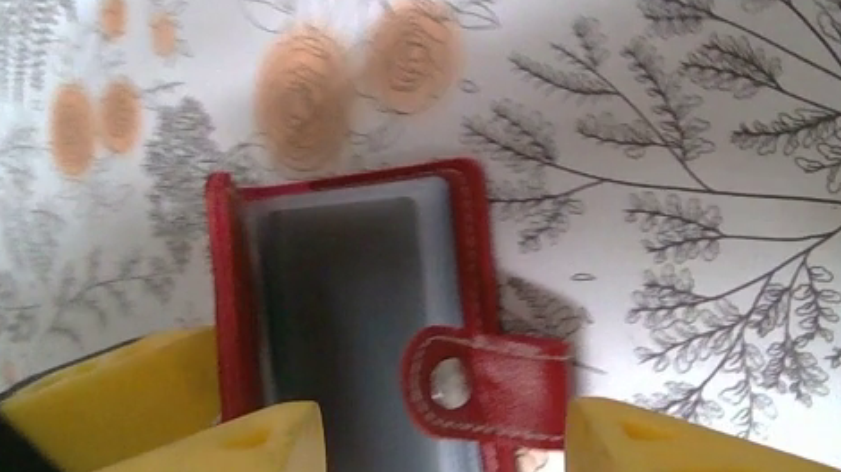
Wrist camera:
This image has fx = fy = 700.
**Question:** With a dark bar growing down from the image's top, would the silver snap stay uncovered longer than the wallet?
**Answer:** yes

**Question:** Does a band rising from the image's bottom edge touch the silver snap before it touches the wallet?
**Answer:** yes

